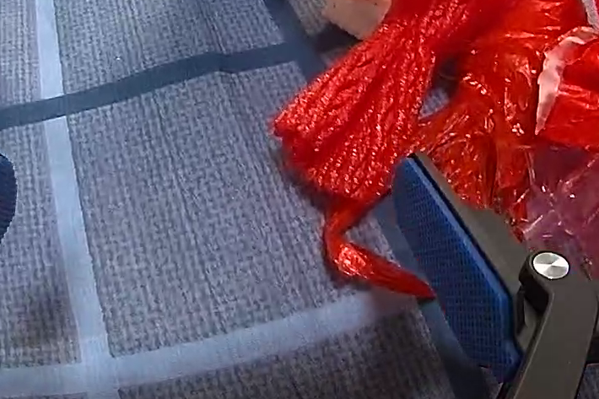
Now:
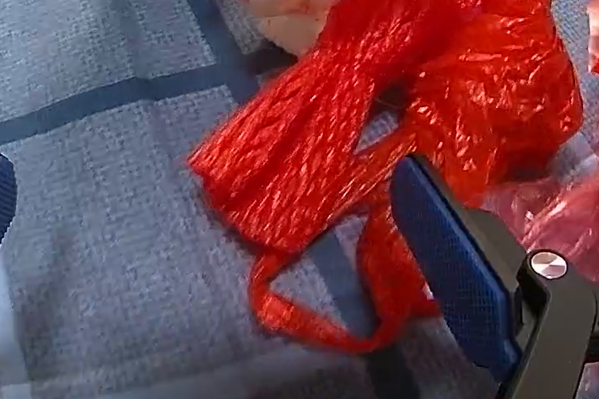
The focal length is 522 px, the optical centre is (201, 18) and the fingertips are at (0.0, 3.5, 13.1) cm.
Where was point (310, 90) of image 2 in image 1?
[382, 59]
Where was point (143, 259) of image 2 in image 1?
[220, 215]
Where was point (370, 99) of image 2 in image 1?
[433, 69]
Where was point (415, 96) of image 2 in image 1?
[467, 71]
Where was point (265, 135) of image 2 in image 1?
[345, 96]
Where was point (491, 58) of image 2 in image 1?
[533, 36]
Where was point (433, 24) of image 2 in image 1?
[484, 6]
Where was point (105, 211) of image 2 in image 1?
[185, 171]
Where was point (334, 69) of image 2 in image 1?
[401, 42]
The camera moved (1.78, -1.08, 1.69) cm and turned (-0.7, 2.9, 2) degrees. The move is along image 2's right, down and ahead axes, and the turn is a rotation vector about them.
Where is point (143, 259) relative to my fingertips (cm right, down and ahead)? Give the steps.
In image 1: (220, 215)
Lens distortion: too large to triangulate
Estimated depth ≈ 14.5 cm
Right of the camera ≈ -1.8 cm
Down from the camera ≈ 7.3 cm
From the fingertips = (right, down, depth) - fingertips = (-1.8, 7.3, 14.5) - (0.0, 3.5, 13.1) = (-1.8, 3.8, 1.4) cm
Between the fingers? no
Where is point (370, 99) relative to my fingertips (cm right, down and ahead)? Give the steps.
In image 1: (433, 69)
Lens distortion: large, but it mostly cancels out here
With the camera's turn undone = (433, 69) rotated by (0.7, -2.9, -2) degrees = (403, 54)
Parallax in y = 54 - 99 = -45 px
Pixels from centre = 54 - 18 = 36 px
Depth = (focal length · move down - pixels from centre · move ahead) / parallax = (522 · (-1.08) - 36 · 1.69) / (-45) = (-563.76 - 60.84) / (-45) = -624.6 / (-45) = 13.9 cm
Right of the camera ≈ 4.7 cm
Down from the camera ≈ 2.2 cm
From the fingertips = (right, down, depth) - fingertips = (4.7, 2.2, 13.9) - (0.0, 3.5, 13.1) = (4.7, -1.3, 0.8) cm
Between the fingers? maybe
